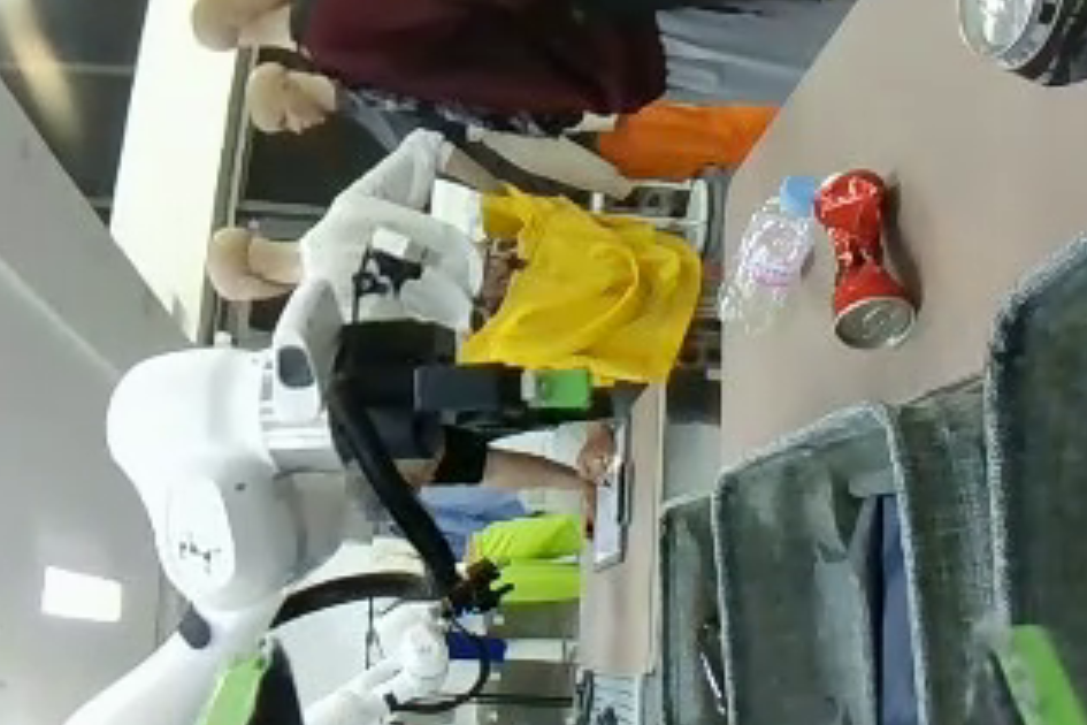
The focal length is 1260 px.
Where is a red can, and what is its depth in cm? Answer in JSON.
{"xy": [871, 312], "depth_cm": 78.5}
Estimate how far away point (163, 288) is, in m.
5.393
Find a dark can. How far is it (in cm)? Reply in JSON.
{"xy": [1071, 1], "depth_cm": 35.4}
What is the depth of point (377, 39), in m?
2.127
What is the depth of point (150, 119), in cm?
541.7
